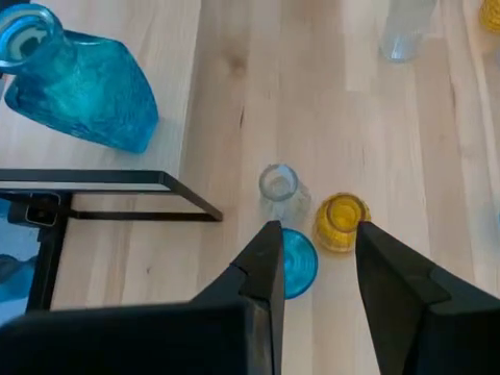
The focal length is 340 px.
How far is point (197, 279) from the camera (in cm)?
42.2
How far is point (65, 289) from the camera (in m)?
0.435
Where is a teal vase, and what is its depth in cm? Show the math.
Pixel: (80, 89)
Edges: (48, 125), (90, 36)
Apparent size = sqrt((90 - 48)**2 + (125 - 36)**2) = 98 px
Physical size ~ 6.9 cm
Depth = focal length * physical size / apparent size = 340 * 6.9 / 98 = 23.9 cm
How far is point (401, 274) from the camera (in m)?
0.069
